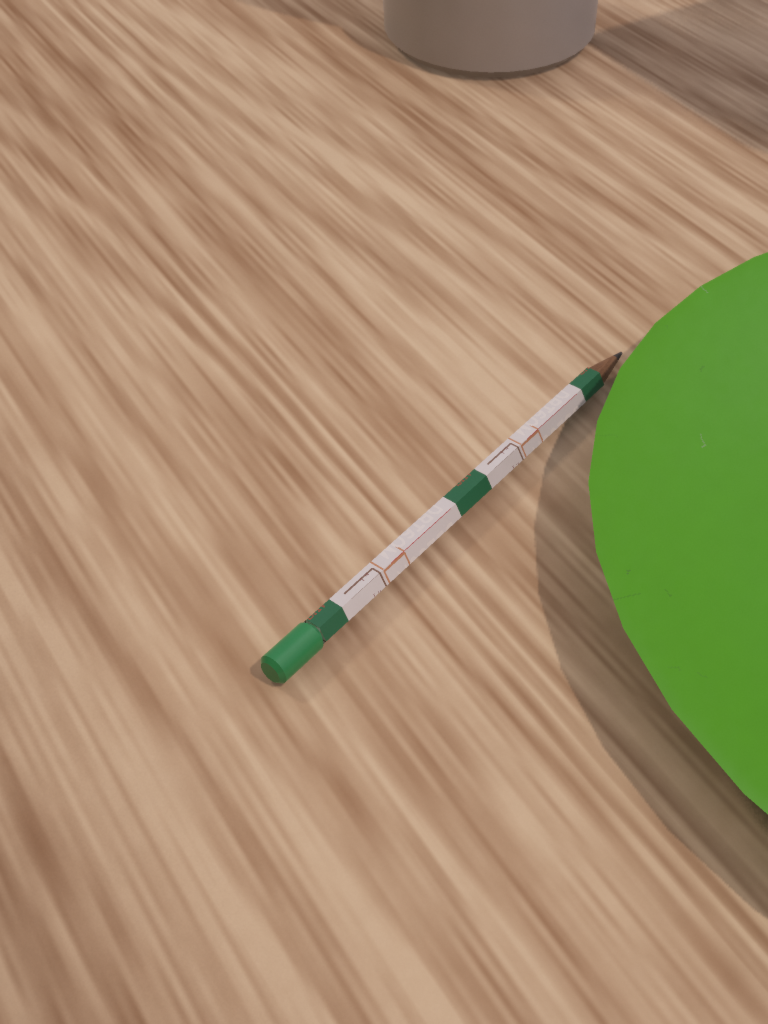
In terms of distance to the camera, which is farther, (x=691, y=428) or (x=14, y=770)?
(x=691, y=428)

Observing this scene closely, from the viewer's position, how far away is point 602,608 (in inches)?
11.38

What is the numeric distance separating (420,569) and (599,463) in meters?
0.046

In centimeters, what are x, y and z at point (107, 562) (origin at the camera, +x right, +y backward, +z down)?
(-6.3, -30.1, 1.1)

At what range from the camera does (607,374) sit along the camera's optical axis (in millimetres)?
339

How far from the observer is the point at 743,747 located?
241 millimetres

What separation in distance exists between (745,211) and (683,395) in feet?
0.369

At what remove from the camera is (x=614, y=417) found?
30.4cm

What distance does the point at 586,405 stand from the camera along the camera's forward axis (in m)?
0.337

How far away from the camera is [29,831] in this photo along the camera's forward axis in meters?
0.251

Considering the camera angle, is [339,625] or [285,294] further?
[285,294]

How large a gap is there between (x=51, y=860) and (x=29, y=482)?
105mm

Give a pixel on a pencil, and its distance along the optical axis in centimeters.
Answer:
(429,527), 29.8 centimeters

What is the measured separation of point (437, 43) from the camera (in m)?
0.455

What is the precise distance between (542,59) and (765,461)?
21.0 centimetres

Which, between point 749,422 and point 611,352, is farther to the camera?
point 611,352

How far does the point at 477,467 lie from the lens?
0.312 metres

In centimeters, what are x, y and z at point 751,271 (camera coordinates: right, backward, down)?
(9.6, -34.5, -6.3)
